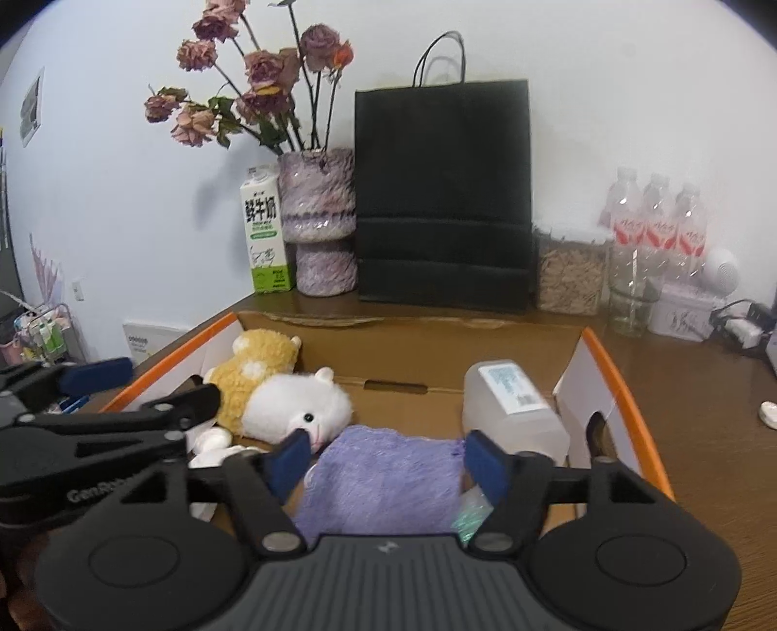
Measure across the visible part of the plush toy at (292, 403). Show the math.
Physical size ≈ 7.6 cm
Edge pixels: (250, 395), (351, 415)
Apparent size = √((351 - 250)² + (415 - 395)²) = 103 px
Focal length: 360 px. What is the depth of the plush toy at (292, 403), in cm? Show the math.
Depth = focal length × physical size / apparent size = 360 × 7.6 / 103 = 26.6 cm
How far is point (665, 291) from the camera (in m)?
0.391
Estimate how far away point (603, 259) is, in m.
0.425
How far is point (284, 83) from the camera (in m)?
0.373
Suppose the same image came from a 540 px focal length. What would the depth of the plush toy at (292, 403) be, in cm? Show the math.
Depth = focal length × physical size / apparent size = 540 × 7.6 / 103 = 39.8 cm
